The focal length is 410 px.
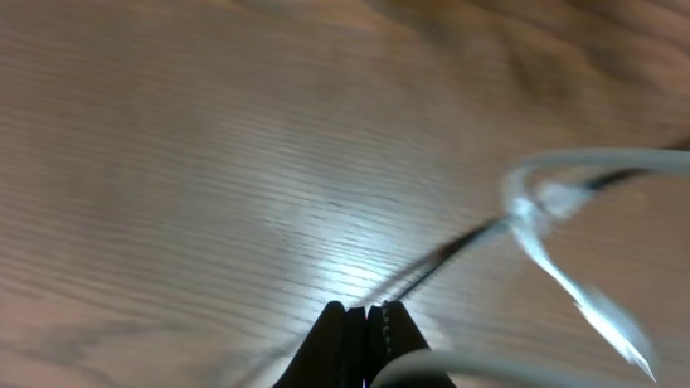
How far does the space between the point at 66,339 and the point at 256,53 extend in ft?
0.694

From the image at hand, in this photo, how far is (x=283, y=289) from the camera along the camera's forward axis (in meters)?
0.236

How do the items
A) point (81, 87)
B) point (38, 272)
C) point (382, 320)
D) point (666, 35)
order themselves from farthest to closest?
1. point (38, 272)
2. point (81, 87)
3. point (666, 35)
4. point (382, 320)

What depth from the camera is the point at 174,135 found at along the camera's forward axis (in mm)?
212

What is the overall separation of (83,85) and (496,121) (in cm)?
20.6

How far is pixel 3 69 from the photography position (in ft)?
0.682

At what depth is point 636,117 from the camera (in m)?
0.190

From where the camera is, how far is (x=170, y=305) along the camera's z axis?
0.245 m

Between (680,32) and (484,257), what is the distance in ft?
0.464

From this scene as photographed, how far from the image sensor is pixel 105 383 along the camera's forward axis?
268 mm

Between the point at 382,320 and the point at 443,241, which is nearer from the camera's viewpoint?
the point at 382,320

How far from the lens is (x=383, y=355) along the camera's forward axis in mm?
72

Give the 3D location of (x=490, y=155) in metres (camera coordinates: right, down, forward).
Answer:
(0.073, -0.019, 0.202)

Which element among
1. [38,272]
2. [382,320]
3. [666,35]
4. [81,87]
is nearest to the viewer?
[382,320]

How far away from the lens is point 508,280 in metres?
0.223

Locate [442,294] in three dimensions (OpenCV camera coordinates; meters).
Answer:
(0.055, 0.056, 0.229)

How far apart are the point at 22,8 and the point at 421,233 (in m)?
0.224

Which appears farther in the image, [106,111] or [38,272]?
[38,272]

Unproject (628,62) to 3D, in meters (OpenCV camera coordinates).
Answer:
(0.134, -0.062, 0.183)

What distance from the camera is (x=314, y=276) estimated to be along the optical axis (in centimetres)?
23.2

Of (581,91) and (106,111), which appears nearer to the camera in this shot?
(581,91)

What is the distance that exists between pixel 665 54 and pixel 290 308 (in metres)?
0.231

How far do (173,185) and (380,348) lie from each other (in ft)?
0.586
